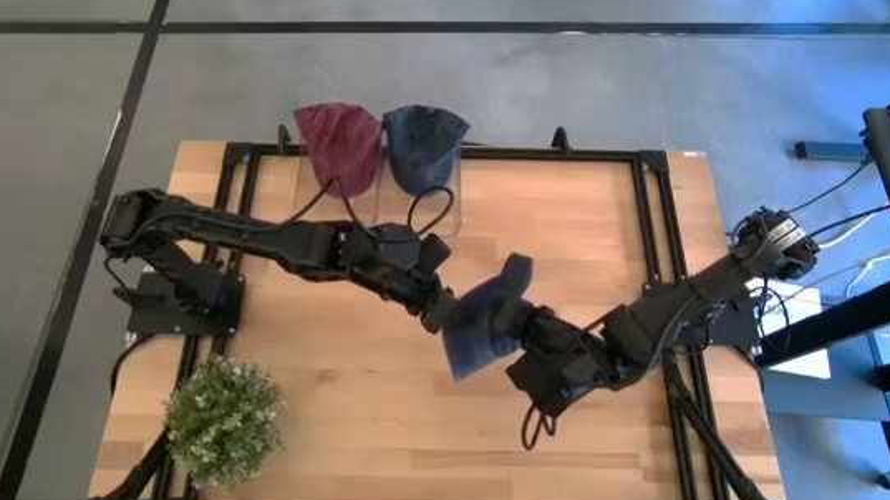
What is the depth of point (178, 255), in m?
0.810
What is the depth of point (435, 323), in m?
0.688
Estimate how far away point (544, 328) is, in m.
0.719
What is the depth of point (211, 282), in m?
0.906
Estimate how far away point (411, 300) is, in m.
0.746
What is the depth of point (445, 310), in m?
0.688
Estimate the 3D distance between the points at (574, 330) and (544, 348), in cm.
4.7
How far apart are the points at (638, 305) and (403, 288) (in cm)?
30.6
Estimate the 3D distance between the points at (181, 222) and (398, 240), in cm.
26.9
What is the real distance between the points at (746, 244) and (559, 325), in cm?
24.8
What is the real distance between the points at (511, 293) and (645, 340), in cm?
17.1
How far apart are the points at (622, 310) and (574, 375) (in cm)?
10.3
